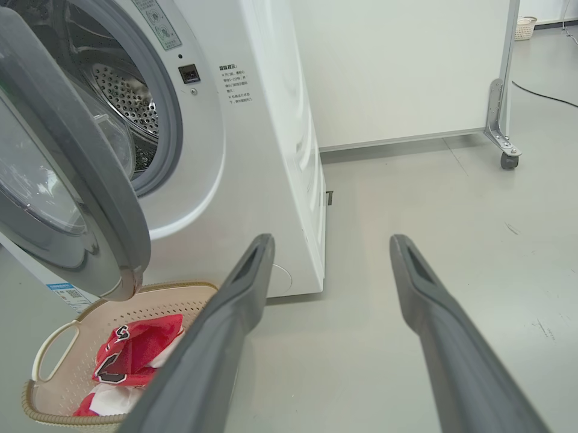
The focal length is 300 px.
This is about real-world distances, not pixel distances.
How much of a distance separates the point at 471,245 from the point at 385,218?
21.9 cm

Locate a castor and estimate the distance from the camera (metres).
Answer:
(507, 159), 0.800 metres

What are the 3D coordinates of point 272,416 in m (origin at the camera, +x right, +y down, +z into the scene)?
(-0.025, 0.306, 0.456)

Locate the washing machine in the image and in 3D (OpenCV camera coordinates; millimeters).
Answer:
[272, 150], at (-22, -88, 403)

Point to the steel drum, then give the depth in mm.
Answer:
[122, 95], 762 mm

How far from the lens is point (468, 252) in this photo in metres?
0.615

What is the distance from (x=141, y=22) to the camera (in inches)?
13.47

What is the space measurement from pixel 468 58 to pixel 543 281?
2.078 ft

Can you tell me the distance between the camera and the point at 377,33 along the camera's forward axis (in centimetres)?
78.4

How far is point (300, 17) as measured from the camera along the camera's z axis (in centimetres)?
78.9

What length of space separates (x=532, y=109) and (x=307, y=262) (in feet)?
3.997

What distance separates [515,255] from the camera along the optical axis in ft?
1.898

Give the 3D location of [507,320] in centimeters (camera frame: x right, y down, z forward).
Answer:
(37.7, 18.1, 47.6)

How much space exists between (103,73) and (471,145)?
3.616ft

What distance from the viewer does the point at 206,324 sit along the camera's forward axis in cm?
7.1

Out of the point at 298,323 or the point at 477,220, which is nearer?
the point at 298,323

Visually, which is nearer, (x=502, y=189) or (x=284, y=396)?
(x=284, y=396)

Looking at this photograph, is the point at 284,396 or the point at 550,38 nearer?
the point at 284,396

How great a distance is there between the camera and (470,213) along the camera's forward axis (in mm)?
715

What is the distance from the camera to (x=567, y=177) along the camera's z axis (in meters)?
0.728

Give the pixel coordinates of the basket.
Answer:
(55, 336)
